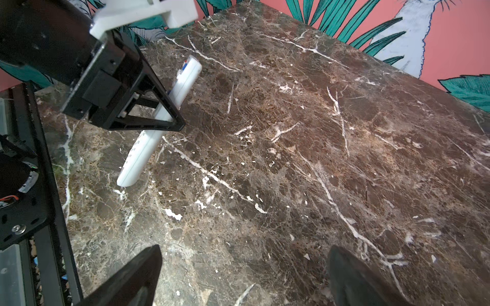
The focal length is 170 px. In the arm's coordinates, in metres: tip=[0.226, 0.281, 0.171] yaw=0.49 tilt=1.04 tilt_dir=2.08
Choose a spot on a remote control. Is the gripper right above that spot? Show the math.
Remote control: pixel (148, 143)
Spot straight below the gripper: (246, 268)
Offset right in the picture ≈ -0.118 m
Offset up in the picture ≈ 0.124 m
Picture right, in the arm's axes = (cos(yaw), sin(yaw)) = (cos(0.49), sin(0.49)) = (0.882, 0.471)
Picture up, in the arm's axes = (-sin(yaw), cos(yaw)) = (-0.471, 0.882)
Move = offset right × picture right + offset up × picture up = -0.118 × (0.882, 0.471) + 0.124 × (-0.471, 0.882) = (-0.162, 0.054) m
Target = tip + move = (0.226, 0.281) + (-0.162, 0.054) = (0.064, 0.335) m
Length of the move = √((-0.162)² + 0.054²) = 0.171 m
Lined up (within 0.02 m)? 0.171 ≥ 0.02, so no
